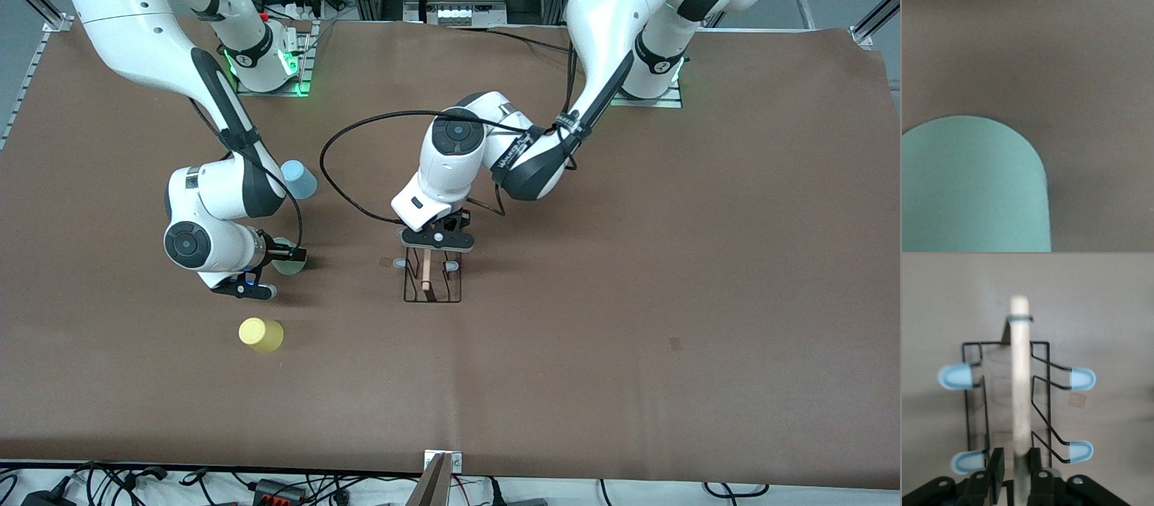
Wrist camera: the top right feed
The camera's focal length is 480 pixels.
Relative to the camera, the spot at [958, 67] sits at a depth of 186 mm.
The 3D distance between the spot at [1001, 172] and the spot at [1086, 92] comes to 50 mm.
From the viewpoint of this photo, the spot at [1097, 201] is 219 mm away.
